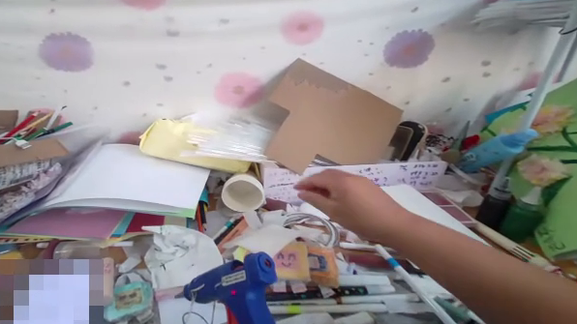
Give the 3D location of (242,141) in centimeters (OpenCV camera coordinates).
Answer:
(-7.9, -4.7, 50.9)

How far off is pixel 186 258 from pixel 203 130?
0.253 m

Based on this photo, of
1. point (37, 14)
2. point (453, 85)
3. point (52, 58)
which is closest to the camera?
point (37, 14)

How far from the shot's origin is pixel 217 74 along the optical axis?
0.520m

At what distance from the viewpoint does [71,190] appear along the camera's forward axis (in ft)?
1.299

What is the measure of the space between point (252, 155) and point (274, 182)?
0.077 meters

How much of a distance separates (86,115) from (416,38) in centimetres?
65.2

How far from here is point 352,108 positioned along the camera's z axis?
1.876ft

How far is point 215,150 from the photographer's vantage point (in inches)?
18.60

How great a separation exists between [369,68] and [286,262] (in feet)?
1.512

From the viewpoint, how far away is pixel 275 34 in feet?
1.634

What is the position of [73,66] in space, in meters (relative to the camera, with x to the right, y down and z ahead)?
(-0.382, -0.222, 0.453)

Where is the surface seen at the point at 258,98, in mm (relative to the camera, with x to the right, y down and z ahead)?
(-59, -163, 570)

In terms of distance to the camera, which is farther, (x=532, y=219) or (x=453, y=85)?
(x=453, y=85)

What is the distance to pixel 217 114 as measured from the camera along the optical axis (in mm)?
568

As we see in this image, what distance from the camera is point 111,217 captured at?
1.502 feet

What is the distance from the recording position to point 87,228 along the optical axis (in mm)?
436

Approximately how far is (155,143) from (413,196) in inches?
16.59

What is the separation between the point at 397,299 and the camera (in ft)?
1.318

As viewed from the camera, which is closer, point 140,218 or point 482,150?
point 140,218

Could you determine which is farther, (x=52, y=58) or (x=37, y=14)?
(x=52, y=58)

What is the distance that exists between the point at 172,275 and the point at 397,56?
1.927ft

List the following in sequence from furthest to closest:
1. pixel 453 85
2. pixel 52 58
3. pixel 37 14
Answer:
1. pixel 453 85
2. pixel 52 58
3. pixel 37 14
